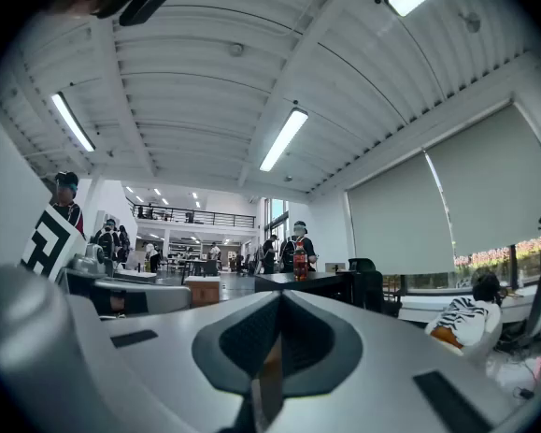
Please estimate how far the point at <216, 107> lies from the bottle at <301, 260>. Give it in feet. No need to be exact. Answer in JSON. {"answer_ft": 6}
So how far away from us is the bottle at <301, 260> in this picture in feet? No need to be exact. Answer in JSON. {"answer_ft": 2}
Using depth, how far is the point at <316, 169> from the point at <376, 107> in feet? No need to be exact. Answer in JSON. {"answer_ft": 5}
